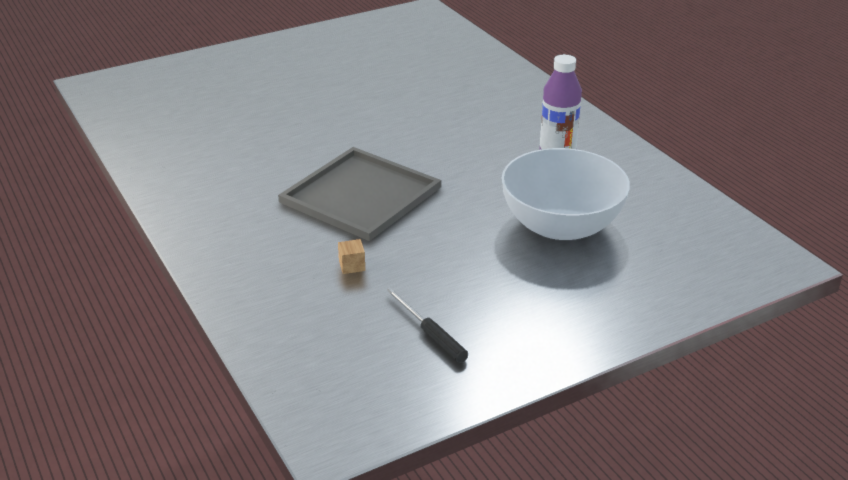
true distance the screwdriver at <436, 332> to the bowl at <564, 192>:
35 cm
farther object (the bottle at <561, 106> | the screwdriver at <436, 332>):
The bottle
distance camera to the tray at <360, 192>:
147 cm
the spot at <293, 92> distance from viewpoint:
173 cm
